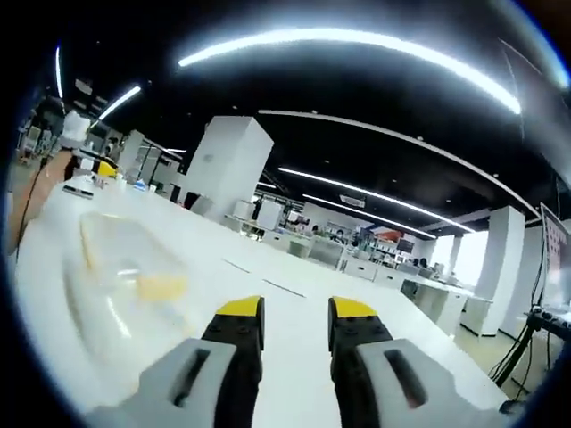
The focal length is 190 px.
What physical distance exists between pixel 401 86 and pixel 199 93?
335.1 centimetres

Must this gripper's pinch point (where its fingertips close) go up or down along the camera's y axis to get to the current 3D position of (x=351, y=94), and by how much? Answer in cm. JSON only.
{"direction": "up", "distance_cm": 162.6}

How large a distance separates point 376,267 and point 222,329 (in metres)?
2.55

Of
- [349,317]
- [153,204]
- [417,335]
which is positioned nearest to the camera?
[349,317]

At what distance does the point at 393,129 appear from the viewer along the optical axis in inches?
88.54

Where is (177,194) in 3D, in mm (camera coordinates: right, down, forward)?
(-2423, -457, 3269)

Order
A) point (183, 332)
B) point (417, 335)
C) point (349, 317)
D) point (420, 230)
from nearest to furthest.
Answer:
point (349, 317) → point (183, 332) → point (417, 335) → point (420, 230)

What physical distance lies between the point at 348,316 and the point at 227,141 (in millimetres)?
3607

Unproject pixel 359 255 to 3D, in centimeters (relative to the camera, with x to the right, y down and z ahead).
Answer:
(111.2, 66.5, 309.8)

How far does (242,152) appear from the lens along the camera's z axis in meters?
3.15

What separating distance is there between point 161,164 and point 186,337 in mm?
6040

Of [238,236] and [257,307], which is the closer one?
[257,307]

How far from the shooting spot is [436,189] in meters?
3.15

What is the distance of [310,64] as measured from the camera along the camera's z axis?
1682mm

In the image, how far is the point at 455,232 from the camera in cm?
409.2

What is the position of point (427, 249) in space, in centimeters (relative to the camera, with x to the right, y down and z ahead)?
(381.8, 92.9, 443.3)

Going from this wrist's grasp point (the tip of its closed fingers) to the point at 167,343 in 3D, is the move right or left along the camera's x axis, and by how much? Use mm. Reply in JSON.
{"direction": "left", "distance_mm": 148}

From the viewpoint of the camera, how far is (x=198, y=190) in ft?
10.13

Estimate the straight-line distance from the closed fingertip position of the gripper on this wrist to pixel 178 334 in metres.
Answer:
0.17

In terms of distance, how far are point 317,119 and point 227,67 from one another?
1675 mm

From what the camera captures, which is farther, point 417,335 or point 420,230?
point 420,230

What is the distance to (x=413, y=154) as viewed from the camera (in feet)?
8.45

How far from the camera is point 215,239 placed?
2.530ft

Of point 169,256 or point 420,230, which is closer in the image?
point 169,256

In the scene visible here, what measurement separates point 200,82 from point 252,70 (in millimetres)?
1142

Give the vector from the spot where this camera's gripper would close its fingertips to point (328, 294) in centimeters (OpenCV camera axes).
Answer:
(9.0, 18.5, 41.6)

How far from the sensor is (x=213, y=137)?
10.644 ft
